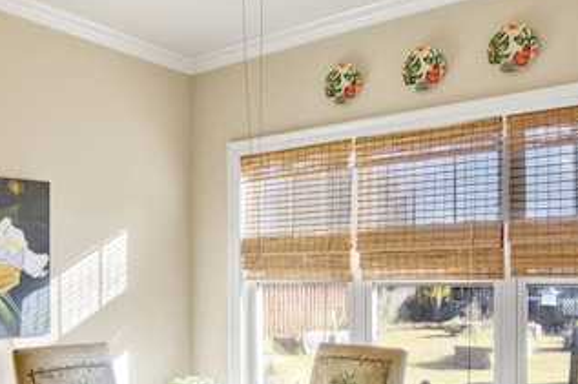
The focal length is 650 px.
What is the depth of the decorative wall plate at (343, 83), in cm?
355.9
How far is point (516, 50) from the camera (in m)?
2.979
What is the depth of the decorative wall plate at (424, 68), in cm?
325.8
